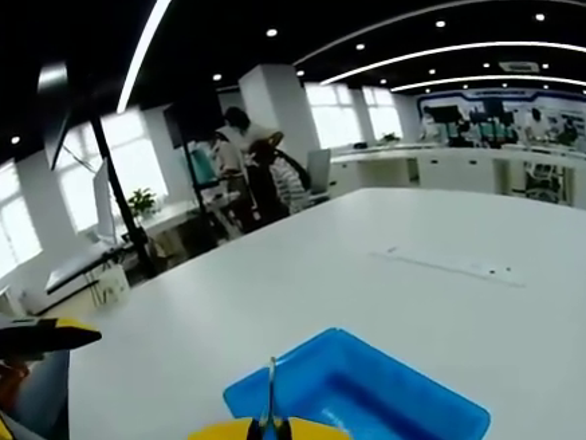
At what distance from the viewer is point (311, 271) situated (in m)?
0.503

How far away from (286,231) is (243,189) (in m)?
1.781

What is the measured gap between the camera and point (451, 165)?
7.391 feet

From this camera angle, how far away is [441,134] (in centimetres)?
476.1

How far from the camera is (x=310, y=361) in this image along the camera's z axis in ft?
0.758

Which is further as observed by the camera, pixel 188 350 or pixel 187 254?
pixel 187 254

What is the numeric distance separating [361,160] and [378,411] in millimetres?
3057

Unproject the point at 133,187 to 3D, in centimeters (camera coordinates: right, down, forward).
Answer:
(-233.1, -59.6, 374.5)

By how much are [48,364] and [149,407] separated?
68.7 centimetres

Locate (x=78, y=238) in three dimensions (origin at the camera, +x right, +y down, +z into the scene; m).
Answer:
(-3.008, 0.088, 3.186)

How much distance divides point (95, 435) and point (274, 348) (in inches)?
9.78

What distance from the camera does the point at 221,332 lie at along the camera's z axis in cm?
37.1

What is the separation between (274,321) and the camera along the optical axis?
37.2 cm

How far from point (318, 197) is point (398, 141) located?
158.67 inches

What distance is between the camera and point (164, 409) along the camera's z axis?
0.231 m

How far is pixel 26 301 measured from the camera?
8.516 ft

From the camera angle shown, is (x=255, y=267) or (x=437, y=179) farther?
(x=437, y=179)

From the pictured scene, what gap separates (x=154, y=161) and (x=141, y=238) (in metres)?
3.638

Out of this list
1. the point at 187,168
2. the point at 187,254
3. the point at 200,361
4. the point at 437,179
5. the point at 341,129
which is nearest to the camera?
the point at 200,361

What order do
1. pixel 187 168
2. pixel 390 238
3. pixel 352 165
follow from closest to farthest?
pixel 390 238
pixel 187 168
pixel 352 165

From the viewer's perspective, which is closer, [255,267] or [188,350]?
[188,350]

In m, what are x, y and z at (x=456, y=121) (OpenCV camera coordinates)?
(2.998, -1.979, 4.413)

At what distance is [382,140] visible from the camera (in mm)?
5202
